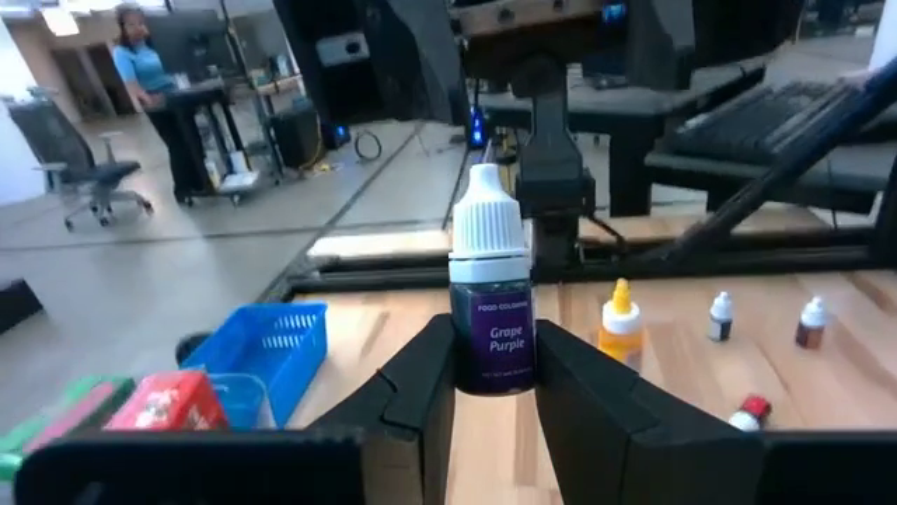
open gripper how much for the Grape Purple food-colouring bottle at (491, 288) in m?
0.016
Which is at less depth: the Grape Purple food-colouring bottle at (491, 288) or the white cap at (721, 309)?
Grape Purple food-colouring bottle
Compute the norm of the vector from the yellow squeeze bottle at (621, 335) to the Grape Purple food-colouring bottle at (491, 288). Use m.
0.287
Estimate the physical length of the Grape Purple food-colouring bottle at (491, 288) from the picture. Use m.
0.050
